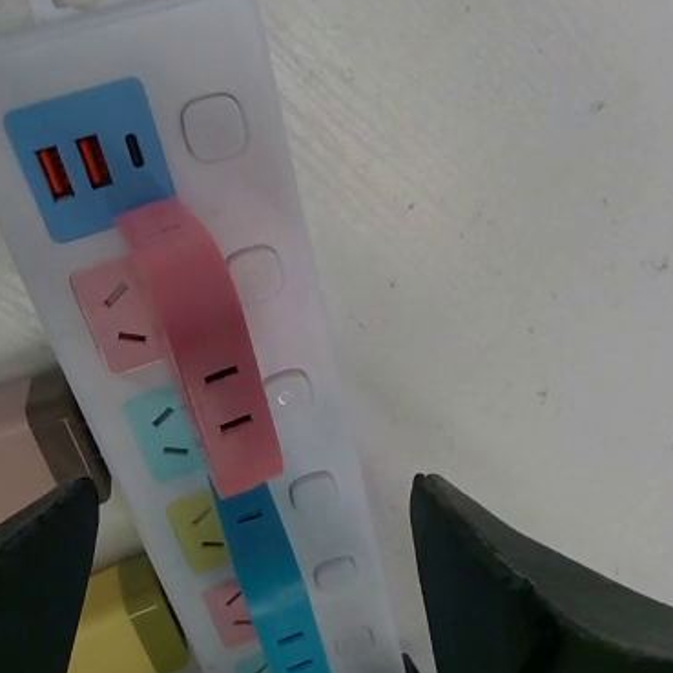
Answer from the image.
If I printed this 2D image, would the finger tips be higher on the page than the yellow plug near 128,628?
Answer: Yes.
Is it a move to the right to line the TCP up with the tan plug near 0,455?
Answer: No.
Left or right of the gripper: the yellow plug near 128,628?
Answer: Left, I think.
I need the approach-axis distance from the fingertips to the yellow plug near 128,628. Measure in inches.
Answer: Approx. 0.7 inches.
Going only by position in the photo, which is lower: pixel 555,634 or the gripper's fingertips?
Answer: In the photo, pixel 555,634 appears lower than the gripper's fingertips.
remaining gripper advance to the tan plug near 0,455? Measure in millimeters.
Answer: Around 39 millimeters forward.
